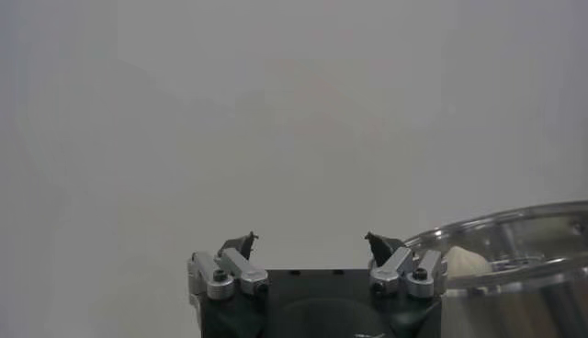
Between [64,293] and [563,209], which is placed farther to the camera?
[64,293]

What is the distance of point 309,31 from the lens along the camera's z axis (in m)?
0.623

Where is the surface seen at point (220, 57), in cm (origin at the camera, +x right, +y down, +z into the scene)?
(-14.8, -22.0, 58.9)

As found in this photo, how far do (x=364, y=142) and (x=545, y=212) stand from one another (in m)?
0.333

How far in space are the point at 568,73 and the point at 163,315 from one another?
42.10 inches

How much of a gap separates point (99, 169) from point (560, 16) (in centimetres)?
109.6

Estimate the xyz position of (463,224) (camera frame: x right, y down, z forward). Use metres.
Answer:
(0.267, 0.086, 0.477)

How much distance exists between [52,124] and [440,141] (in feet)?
2.556

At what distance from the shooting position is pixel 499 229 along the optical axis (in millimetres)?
457

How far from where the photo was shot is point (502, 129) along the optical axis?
708 millimetres

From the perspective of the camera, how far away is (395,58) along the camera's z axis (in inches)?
26.14

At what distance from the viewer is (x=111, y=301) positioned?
1.817 ft

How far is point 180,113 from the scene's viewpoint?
575 mm

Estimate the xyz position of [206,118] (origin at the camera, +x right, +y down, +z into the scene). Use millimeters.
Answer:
(-173, -99, 584)

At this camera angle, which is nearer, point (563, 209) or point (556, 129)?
point (563, 209)

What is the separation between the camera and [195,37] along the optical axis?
579 millimetres

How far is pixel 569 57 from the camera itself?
741 mm

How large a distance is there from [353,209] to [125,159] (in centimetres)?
46.1

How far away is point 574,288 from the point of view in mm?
242

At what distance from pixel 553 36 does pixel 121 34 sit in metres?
0.973
